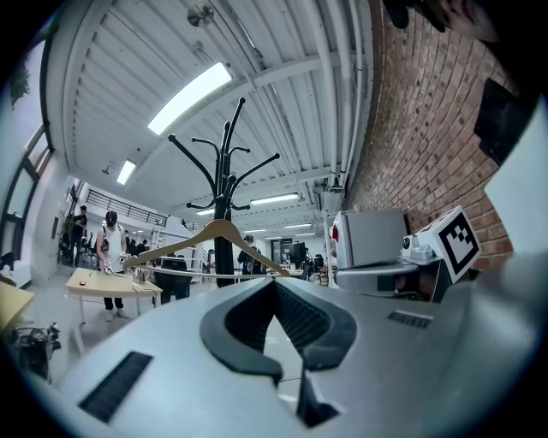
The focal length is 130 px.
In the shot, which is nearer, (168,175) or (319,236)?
(168,175)

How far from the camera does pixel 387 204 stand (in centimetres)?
118.2

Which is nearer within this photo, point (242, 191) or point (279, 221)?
point (242, 191)

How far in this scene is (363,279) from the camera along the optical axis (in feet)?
0.393

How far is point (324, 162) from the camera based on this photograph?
2379mm

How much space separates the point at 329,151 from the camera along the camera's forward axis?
208.4 cm

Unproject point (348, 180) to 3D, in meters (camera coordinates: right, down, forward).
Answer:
(1.581, -0.782, 2.453)

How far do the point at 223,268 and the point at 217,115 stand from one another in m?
1.927

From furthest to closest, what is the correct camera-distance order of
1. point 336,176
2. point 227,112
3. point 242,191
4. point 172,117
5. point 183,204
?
point 183,204 > point 242,191 > point 336,176 > point 227,112 > point 172,117

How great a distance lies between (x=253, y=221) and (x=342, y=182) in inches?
116.12

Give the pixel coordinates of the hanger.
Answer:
(213, 230)

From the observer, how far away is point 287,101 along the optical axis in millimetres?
1265

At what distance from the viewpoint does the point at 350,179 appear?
235.4cm

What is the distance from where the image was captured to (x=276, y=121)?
1.517 metres

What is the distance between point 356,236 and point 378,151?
3.514ft

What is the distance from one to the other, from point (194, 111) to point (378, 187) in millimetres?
2382

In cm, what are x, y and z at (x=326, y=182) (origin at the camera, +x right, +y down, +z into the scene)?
(126.2, -84.7, 291.5)

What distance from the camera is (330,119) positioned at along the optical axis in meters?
1.168
